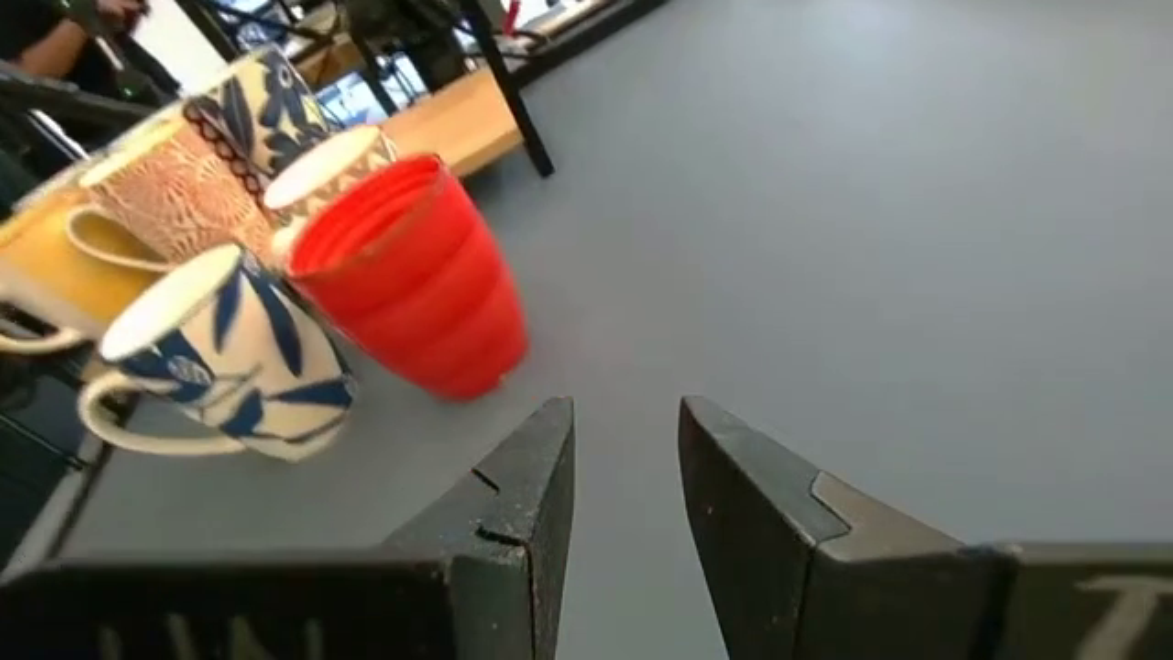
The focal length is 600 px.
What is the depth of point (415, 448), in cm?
30.6
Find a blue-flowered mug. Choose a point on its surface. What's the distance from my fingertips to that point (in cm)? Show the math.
Where the fingertips would meet: pixel (646, 436), depth ≈ 10.9 cm
Blue-flowered mug: pixel (213, 345), depth ≈ 27.4 cm
Forward = object depth - fingertip depth = 27.4 - 10.9 = 16.5 cm
Right of the fingertips ≈ -18.4 cm
Down from the fingertips ≈ -1.3 cm
Straight-line distance = √(forward² + right² + down²) = √(16.5² + (-18.4)² + (-1.3)²) = 24.7 cm
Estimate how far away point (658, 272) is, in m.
0.324
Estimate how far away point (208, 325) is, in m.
0.271
